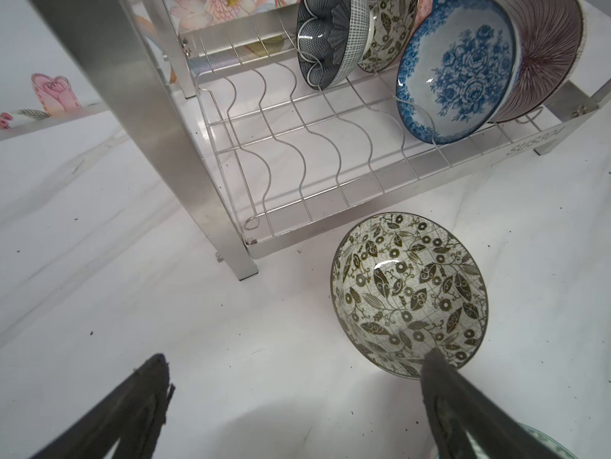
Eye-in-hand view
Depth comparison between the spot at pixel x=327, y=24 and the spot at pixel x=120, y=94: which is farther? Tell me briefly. The spot at pixel x=327, y=24 is further away.
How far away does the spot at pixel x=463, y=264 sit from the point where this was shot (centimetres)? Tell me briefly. The spot at pixel x=463, y=264 sits about 21.5 centimeters away.
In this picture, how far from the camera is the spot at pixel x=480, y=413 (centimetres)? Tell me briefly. 7.0 centimeters or so.
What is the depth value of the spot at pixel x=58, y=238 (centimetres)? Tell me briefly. Approximately 27.3 centimeters.
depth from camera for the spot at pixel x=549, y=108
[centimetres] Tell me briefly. 29.5 centimeters or so.
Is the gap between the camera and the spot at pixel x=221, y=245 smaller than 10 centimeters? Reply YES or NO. NO
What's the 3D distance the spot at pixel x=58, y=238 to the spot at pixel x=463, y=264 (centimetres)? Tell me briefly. I get 40.7 centimeters.
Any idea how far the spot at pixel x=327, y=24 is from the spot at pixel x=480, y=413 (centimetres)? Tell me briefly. Estimated: 38.0 centimeters.
